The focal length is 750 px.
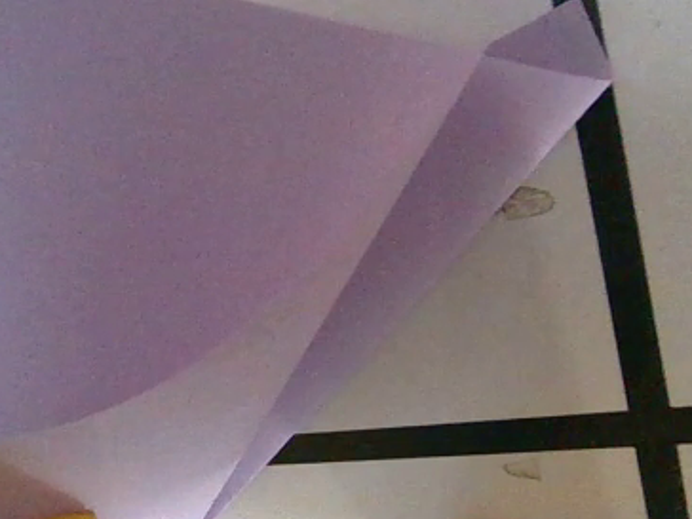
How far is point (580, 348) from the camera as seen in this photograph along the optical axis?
7.6 cm

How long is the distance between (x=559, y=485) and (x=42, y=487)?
0.228 feet

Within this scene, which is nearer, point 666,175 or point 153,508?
point 666,175

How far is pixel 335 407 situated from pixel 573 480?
0.084 feet

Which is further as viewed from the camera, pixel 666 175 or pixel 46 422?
pixel 46 422

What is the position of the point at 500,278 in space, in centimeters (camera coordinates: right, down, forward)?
(1.5, 0.2, 7.7)

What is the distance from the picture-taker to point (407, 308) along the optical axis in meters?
0.079

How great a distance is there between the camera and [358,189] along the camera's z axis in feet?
0.252

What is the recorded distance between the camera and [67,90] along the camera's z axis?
0.085m

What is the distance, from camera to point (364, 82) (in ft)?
0.246

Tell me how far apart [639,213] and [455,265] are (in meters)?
0.017

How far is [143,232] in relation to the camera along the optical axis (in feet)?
0.283

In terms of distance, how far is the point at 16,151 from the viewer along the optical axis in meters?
0.090

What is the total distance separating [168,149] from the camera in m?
0.083

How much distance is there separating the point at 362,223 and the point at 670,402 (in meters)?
0.034

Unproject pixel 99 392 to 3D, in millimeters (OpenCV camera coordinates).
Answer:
(-32, 17, 94)

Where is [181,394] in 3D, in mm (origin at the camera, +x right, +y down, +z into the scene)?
(-20, 16, 90)

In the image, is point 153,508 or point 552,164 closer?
point 552,164

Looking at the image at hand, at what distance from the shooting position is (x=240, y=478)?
90 mm

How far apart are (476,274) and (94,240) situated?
0.045m

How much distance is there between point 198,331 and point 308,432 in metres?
0.017
